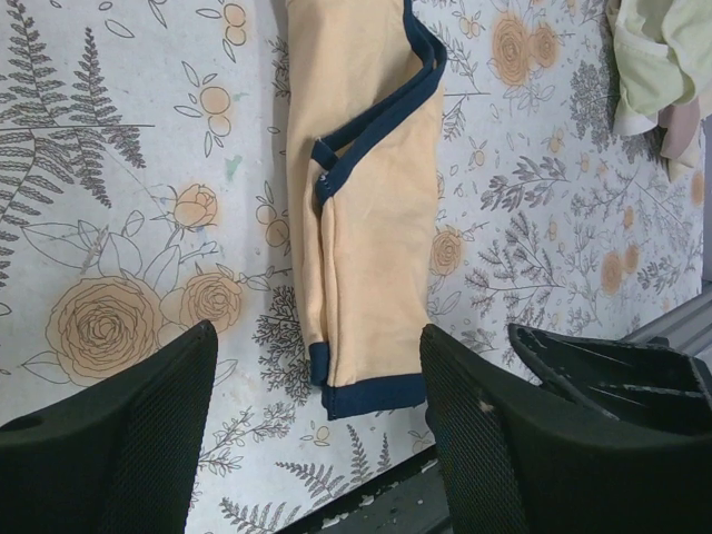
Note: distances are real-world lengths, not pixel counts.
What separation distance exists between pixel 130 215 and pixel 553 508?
0.161 meters

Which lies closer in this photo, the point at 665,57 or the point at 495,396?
the point at 495,396

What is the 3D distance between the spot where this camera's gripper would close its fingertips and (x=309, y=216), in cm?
6.1

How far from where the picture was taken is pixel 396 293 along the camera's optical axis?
0.223m

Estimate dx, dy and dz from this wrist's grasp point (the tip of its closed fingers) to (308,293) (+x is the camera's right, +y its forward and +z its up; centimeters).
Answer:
(-0.8, 4.5, 1.0)

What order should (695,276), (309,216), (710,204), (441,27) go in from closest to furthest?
(309,216)
(441,27)
(695,276)
(710,204)

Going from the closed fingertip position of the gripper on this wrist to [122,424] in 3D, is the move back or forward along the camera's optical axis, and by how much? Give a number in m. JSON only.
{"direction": "back", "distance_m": 0.071}

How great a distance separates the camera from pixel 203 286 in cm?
19.1

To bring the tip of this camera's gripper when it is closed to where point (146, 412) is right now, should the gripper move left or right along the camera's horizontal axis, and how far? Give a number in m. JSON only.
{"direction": "left", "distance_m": 0.028}

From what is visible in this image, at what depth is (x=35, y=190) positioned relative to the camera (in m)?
0.152

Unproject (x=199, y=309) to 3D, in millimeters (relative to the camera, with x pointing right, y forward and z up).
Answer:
(-64, 191, -17)

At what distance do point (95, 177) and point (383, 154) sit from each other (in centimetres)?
11.7

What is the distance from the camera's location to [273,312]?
0.213m

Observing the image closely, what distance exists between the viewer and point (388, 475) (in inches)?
10.58

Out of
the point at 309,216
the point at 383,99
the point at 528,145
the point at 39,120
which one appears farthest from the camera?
the point at 528,145

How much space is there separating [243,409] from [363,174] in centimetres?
11.6

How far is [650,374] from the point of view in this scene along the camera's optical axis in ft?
0.729

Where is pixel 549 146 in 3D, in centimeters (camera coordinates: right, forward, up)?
(13.7, 35.0, 8.6)

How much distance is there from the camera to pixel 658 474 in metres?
0.049

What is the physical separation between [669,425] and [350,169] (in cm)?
17.2

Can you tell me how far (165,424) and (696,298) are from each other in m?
0.643

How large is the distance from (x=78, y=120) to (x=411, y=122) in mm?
138

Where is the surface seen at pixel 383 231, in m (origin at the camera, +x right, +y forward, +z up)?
(0.012, 0.217, 0.016)

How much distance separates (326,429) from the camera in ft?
0.776

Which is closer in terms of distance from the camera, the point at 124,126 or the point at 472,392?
the point at 472,392

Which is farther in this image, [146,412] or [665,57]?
[665,57]

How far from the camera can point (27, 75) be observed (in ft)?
0.487
